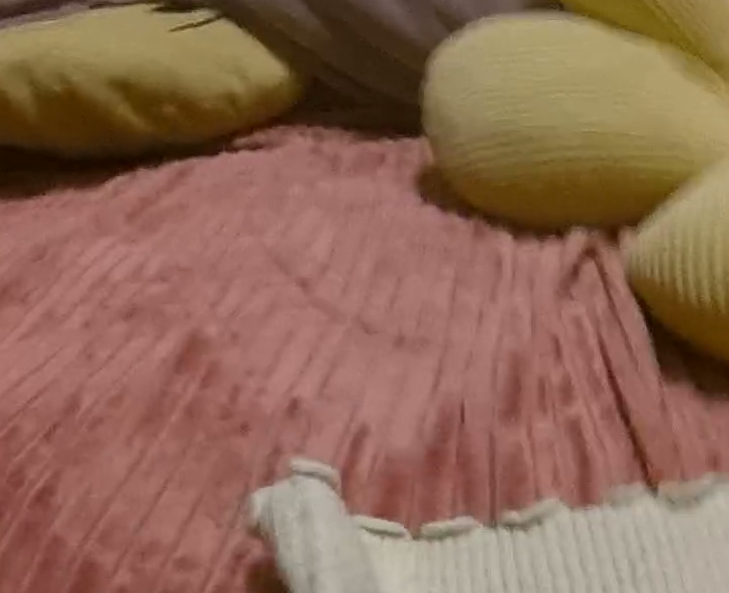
the spot at (x=236, y=36) z-depth (inches) = 20.3
the spot at (x=620, y=143) distance from lens (inches) = 13.5
depth to the spot at (x=13, y=366) (inches) = 10.8
camera depth of the spot at (x=594, y=591) (inches) = 5.8
the spot at (x=173, y=106) distance from lens (inches) = 18.9
the spot at (x=27, y=355) camera distance (inches) = 11.1
the spot at (x=389, y=462) depth (from camera) (inches) = 8.7
